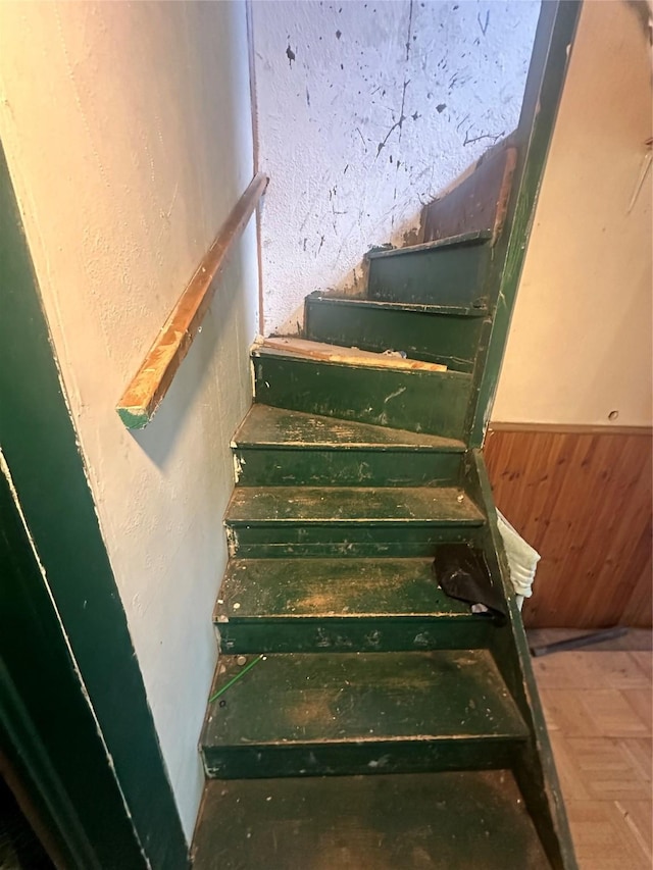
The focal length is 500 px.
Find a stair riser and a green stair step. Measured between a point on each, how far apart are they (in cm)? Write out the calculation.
Stair riser: at (358, 759), depth ≈ 109.1 cm
Green stair step: at (367, 822), depth ≈ 104.7 cm
Gap in the image plane ≈ 10.7 cm
Depth gap = 109.1 - 104.7 = 4.4 cm
Total distance = sqrt(gap in the image plane^2 + depth gap^2) = sqrt(10.7^2 + 4.4^2) = 11.6 cm
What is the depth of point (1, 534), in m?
0.565
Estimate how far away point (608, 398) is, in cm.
151.9
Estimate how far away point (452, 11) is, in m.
1.560
